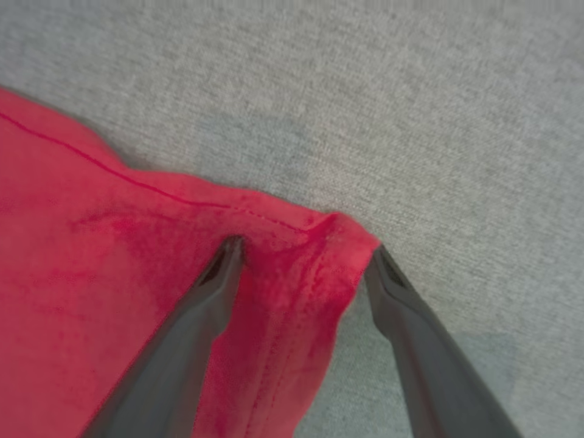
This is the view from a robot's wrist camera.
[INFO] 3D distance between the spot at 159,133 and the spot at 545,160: 11.7 cm.
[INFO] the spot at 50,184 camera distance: 8.4 cm.
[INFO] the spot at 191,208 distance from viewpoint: 8.7 cm.
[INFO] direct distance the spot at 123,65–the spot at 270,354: 9.6 cm.
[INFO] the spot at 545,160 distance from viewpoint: 9.1 cm.
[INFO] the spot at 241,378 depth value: 9.7 cm.
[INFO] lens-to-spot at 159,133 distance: 8.5 cm.
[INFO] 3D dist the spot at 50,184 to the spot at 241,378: 8.2 cm.
